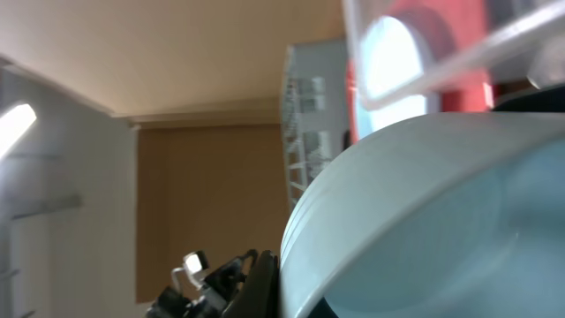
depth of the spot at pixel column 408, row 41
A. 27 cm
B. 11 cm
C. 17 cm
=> A.
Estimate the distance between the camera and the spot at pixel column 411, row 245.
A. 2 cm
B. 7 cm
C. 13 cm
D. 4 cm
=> C.
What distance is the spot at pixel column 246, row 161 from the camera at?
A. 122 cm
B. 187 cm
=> A.
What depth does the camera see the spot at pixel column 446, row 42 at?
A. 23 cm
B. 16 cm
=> A.
